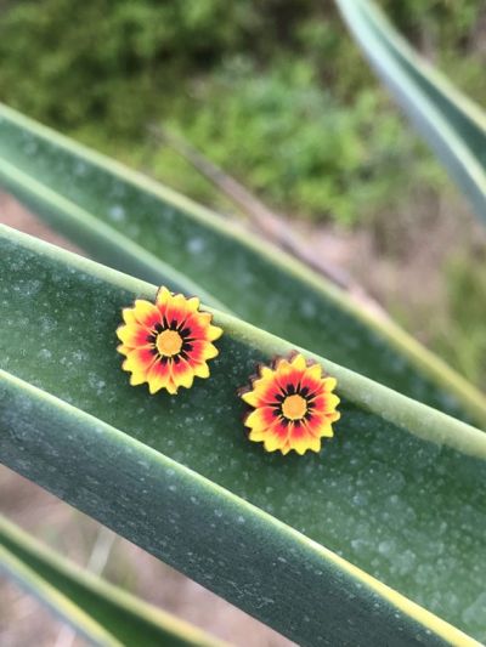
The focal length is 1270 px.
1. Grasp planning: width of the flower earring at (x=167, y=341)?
14 mm.
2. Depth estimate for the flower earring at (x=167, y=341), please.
183 mm.
